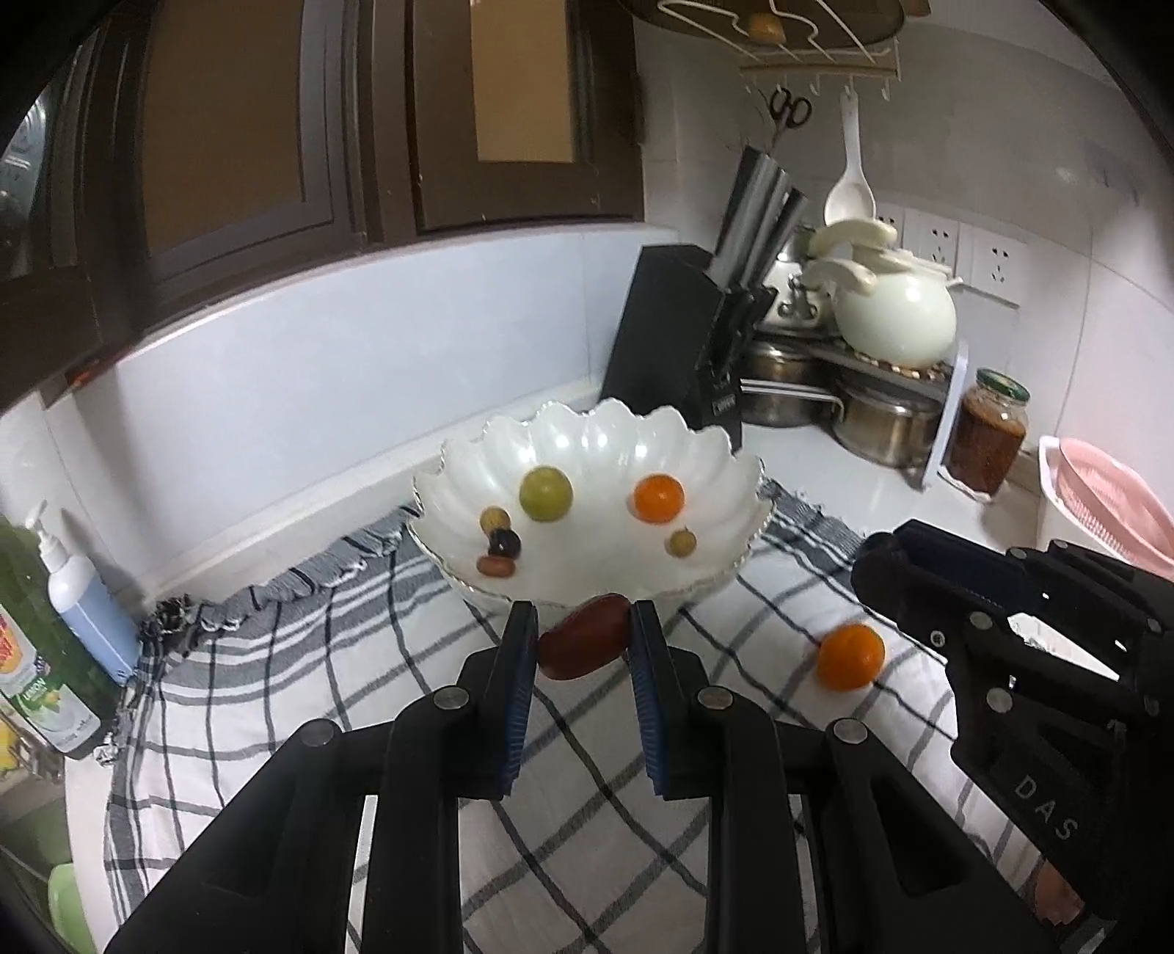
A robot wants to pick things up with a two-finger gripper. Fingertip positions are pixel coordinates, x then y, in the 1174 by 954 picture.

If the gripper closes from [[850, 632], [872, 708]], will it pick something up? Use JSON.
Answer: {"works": true}

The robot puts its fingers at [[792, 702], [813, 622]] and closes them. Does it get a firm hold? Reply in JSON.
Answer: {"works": false, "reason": "slips"}

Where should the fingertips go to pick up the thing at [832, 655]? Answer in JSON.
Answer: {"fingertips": [[806, 661], [882, 674]]}

